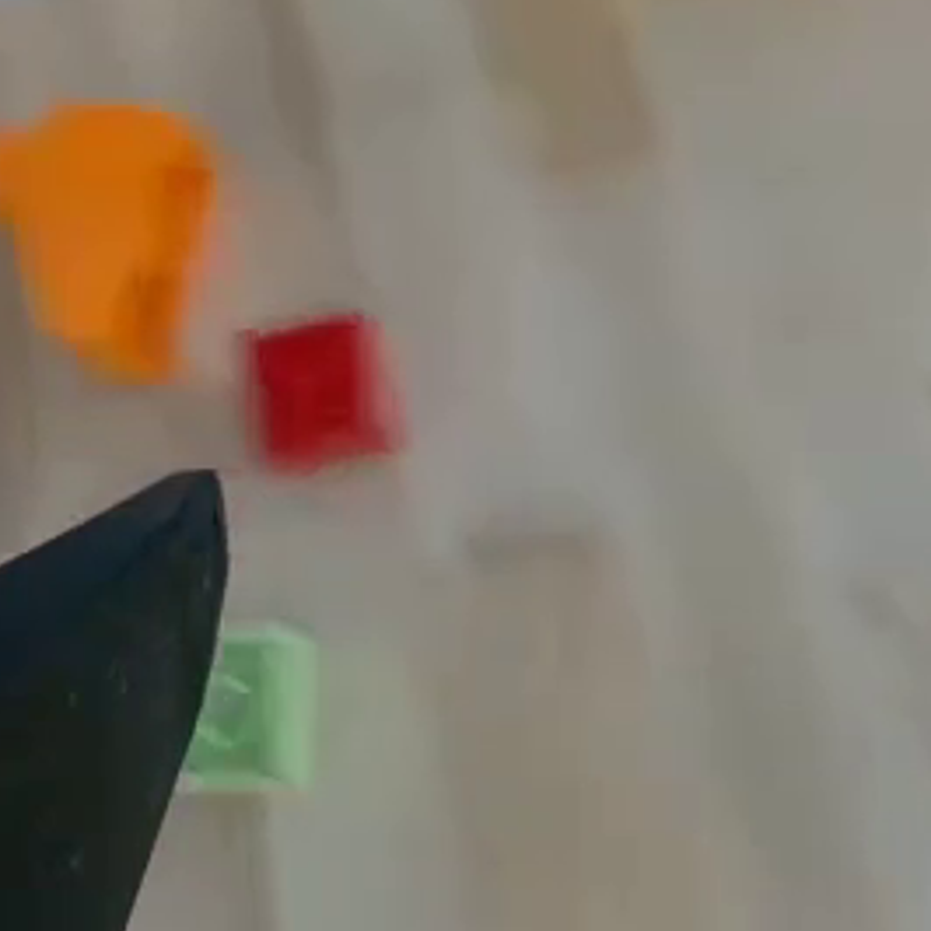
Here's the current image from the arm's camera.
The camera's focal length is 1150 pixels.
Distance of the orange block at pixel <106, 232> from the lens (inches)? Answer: About 10.8 inches
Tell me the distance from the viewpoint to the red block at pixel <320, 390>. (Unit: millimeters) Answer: About 269 millimeters
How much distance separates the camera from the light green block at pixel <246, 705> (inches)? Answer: About 9.5 inches
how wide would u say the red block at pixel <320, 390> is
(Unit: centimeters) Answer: About 3.3 centimeters
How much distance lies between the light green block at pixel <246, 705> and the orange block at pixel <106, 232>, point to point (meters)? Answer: About 0.115 meters
